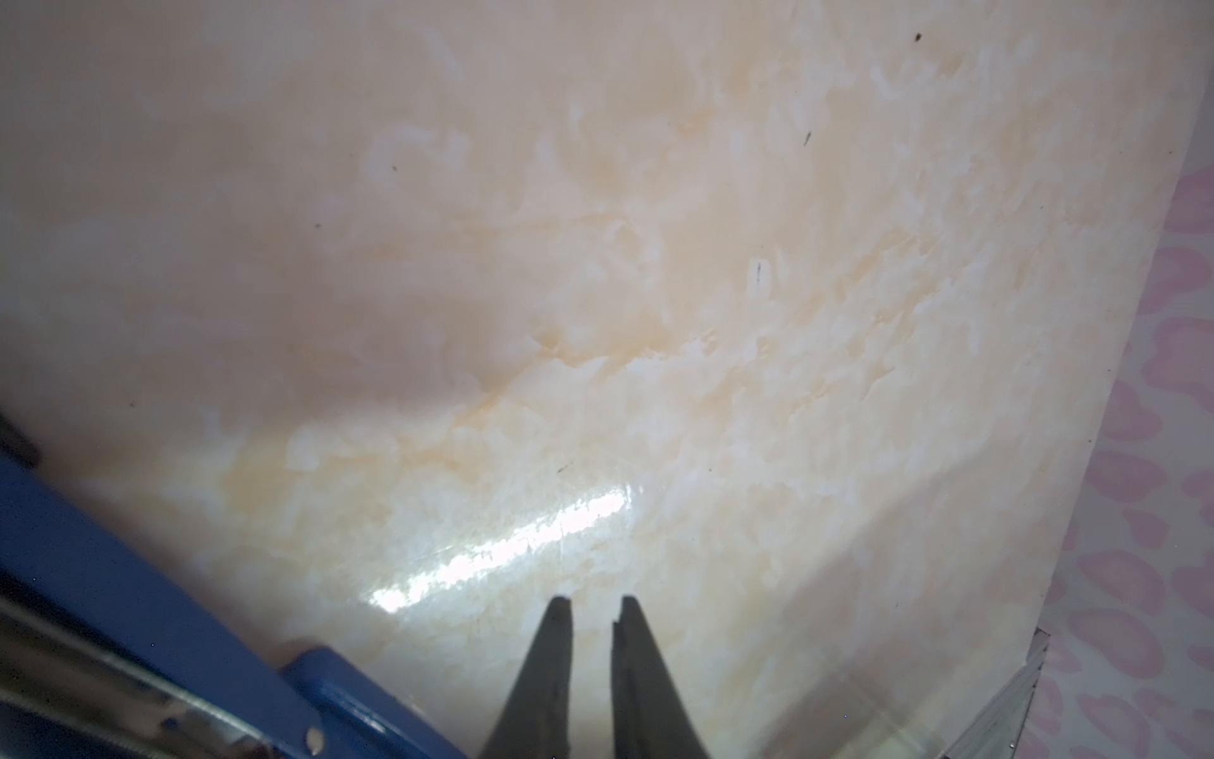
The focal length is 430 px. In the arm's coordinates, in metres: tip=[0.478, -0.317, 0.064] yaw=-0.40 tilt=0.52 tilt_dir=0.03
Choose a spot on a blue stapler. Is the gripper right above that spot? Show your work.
Blue stapler: pixel (131, 592)
Going straight down, the gripper lands at: (514, 507)
Gap right in the picture ≈ -0.083 m
Gap up in the picture ≈ 0.014 m (measured in the arm's xy plane; from this camera angle, the point appears below the landing spot)
Picture right, in the arm's axes = (cos(yaw), sin(yaw)) = (cos(-0.40), sin(-0.40)) = (0.921, -0.389)
Picture up, in the arm's axes = (-sin(yaw), cos(yaw)) = (0.389, 0.921)
Move = gap right × picture right + gap up × picture up = -0.083 × (0.921, -0.389) + 0.014 × (0.389, 0.921) = (-0.071, 0.045) m
New position = tip + move = (0.478, -0.317) + (-0.071, 0.045) = (0.407, -0.272) m
Distance to move = √((-0.071)² + 0.045²) = 0.084 m
Lined up (within 0.02 m)? 0.084 ≥ 0.02, so no
